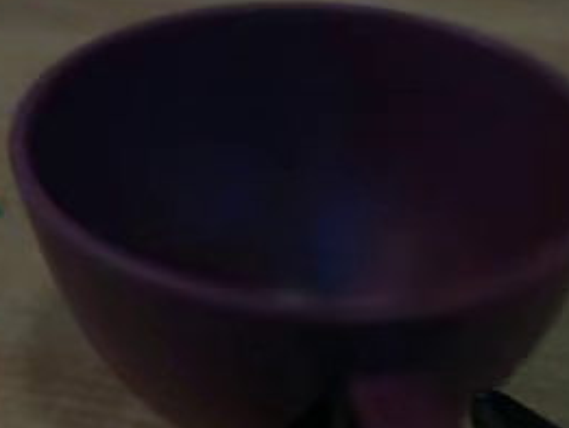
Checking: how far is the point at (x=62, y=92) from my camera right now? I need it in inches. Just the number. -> 6.1
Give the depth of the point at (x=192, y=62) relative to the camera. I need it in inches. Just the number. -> 7.1
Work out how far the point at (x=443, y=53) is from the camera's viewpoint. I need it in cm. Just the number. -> 17.6
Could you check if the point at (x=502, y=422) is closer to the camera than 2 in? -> no
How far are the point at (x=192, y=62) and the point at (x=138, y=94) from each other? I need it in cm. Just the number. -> 1.4
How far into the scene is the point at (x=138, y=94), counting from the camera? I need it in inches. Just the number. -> 6.8
